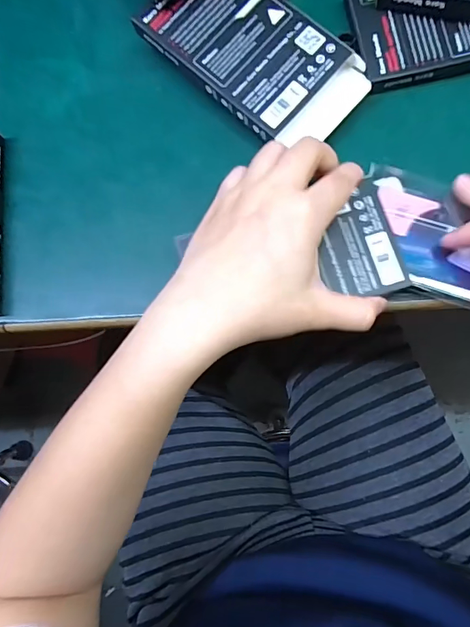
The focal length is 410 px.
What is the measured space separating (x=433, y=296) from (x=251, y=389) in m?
0.685

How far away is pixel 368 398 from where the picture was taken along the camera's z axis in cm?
39.8

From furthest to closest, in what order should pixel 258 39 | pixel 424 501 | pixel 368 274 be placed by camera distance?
pixel 424 501, pixel 258 39, pixel 368 274

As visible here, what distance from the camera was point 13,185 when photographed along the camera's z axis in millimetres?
315

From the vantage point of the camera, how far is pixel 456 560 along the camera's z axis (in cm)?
35.5

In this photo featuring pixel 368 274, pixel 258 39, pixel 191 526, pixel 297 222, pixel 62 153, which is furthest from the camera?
pixel 191 526

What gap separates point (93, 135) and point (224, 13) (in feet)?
0.403

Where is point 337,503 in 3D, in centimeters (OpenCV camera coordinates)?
(10.5, 19.4, 40.3)

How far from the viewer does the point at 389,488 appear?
14.90 inches

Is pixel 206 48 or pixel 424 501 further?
pixel 424 501

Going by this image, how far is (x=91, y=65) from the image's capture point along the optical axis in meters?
0.330

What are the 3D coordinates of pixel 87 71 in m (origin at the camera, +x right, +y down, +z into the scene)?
(-0.111, -0.182, 0.328)

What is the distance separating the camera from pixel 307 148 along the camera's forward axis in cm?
24.1

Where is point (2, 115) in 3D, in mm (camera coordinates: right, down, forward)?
(-173, -146, 323)

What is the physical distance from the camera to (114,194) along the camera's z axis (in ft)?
0.992

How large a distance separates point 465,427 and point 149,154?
0.897 metres

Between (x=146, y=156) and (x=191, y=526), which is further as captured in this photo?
(x=191, y=526)

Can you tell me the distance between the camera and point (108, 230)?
29.5 cm

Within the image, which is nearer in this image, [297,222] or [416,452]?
[297,222]

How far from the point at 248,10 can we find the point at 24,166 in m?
0.193

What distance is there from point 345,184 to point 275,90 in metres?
0.086

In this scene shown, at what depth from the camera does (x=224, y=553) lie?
15.89 inches

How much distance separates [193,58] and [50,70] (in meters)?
0.122
